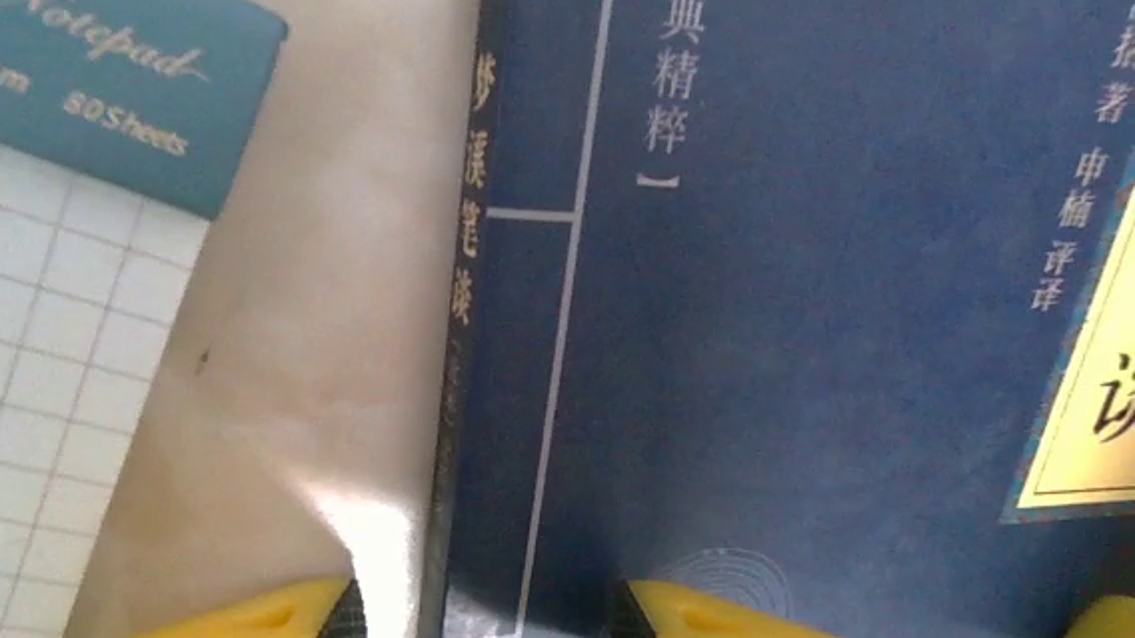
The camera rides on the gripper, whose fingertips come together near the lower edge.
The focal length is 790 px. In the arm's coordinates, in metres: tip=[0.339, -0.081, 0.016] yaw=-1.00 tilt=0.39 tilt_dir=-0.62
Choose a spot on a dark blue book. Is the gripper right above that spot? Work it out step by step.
Dark blue book: at (790, 343)
Spot straight below the gripper: (489, 615)
Error right in the picture ~ 0.034 m
Error up in the picture ~ 0.031 m
Picture right, in the arm's axes = (cos(yaw), sin(yaw)) = (cos(-1.00), sin(-1.00)) = (0.540, -0.841)
Picture up, in the arm's axes = (-sin(yaw), cos(yaw)) = (0.841, 0.540)
Move = error right * picture right + error up * picture up = 0.034 * (0.540, -0.841) + 0.031 * (0.841, 0.540) = (0.044, -0.012) m
Goal = tip + move = (0.339, -0.081) + (0.044, -0.012) = (0.383, -0.093) m
Length of the move = sqrt(0.044**2 + (-0.012)**2) = 0.046 m
Lined up (within 0.02 m)? 0.046 >= 0.02, so no
